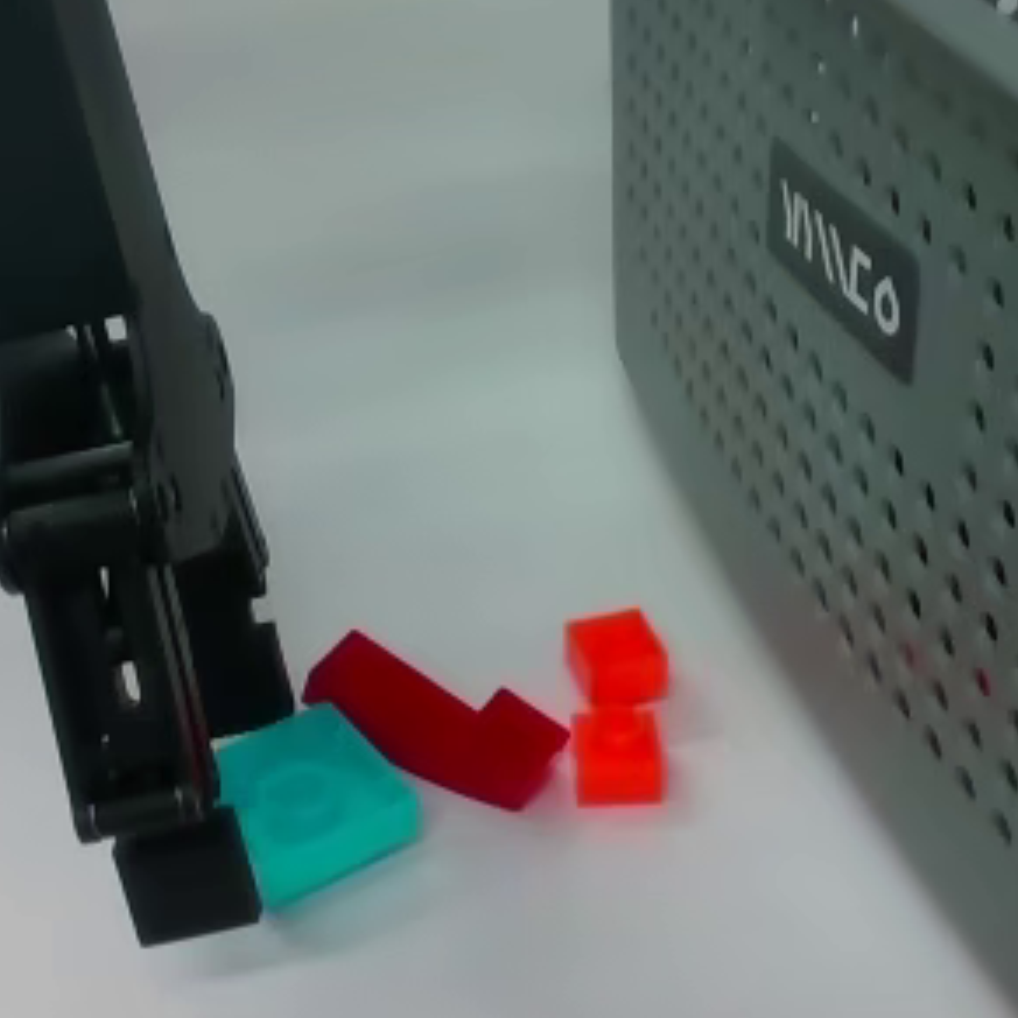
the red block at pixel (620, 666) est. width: 0.7 in
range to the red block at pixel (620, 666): 15.7 in
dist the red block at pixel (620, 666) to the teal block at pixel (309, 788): 2.5 in
